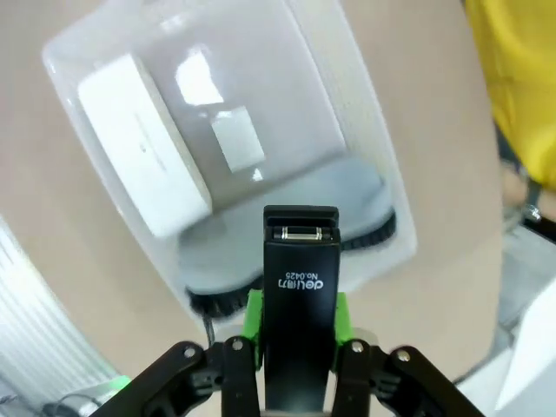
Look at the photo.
Tell me the distance from the viewpoint to the spot at 220,189. Give it in inches. No need to be exact. Just the number. -> 12
Less than 4 in from the camera: is that where the spot at 126,34 is? Yes or no? -> no
Tell me: the spot at 394,276 or the spot at 306,78, which is nearer the camera? -> spot at 306,78
